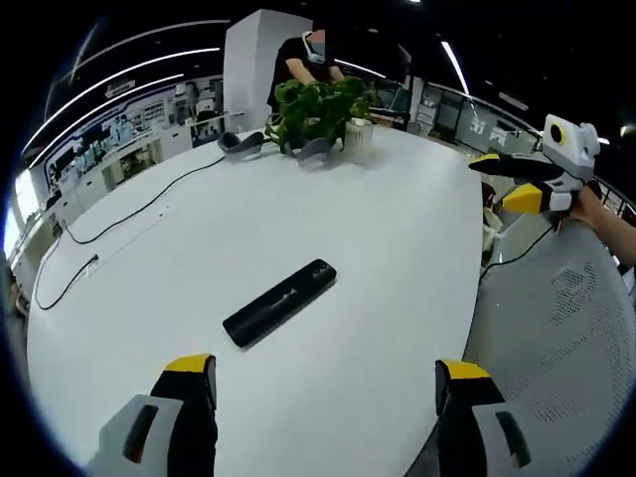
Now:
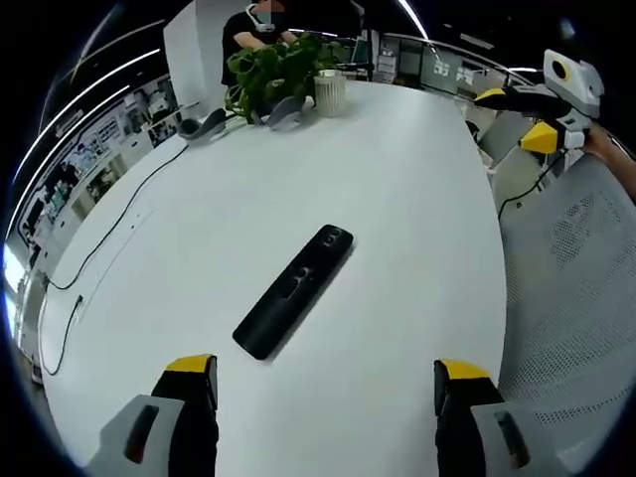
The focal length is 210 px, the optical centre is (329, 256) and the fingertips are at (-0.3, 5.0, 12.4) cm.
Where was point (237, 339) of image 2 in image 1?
[225, 326]
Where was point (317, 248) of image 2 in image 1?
[305, 276]
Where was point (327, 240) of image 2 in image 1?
[315, 271]
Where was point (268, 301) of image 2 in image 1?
[257, 305]
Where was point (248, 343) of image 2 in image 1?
[234, 331]
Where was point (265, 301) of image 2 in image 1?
[255, 304]
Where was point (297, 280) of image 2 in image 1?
[283, 295]
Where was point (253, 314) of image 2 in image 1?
[244, 311]
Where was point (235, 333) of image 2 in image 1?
[225, 321]
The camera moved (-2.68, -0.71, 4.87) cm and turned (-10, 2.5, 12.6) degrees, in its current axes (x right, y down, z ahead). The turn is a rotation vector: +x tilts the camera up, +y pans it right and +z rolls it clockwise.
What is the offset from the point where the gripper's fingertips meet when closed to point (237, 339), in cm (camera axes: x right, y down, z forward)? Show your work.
Same point in image 1: (225, 326)
Lens distortion: too large to triangulate
Depth ≈ 15.6 cm
Right of the camera ≈ -7.8 cm
Down from the camera ≈ 7.0 cm
From the fingertips = (right, down, depth) - fingertips = (-7.8, 7.0, 15.6) - (-0.3, 5.0, 12.4) = (-7.5, 2.0, 3.2) cm
Between the fingers? no
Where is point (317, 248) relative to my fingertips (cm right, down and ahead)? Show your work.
Same point in image 1: (305, 276)
Lens distortion: small
With the camera's turn undone = (305, 276) rotated by (10, -2.5, -12.6) degrees = (297, 245)
Parallax in x = 297 - 317 = -20 px
Pixels from centre = 297 - 329 = -32 px
Depth = (focal length * move right - pixels from centre * move ahead) / parallax = (210 * (-2.68) - (-32) * 4.87) / (-20) = (-562.8 - (-155.84)) / (-20) = -406.96 / (-20) = 20.3 cm
Right of the camera = (x - centre x) * depth / focal length = (317 - 329) * 20.3 / 210 = -1.2 cm
Down from the camera = (y - centre y) * depth / focal length = (248 - 256) * 20.3 / 210 = -0.8 cm
From the fingertips = (right, down, depth) - fingertips = (-1.2, -0.8, 20.3) - (-0.3, 5.0, 12.4) = (-0.9, -5.8, 7.9) cm
Between the fingers? no
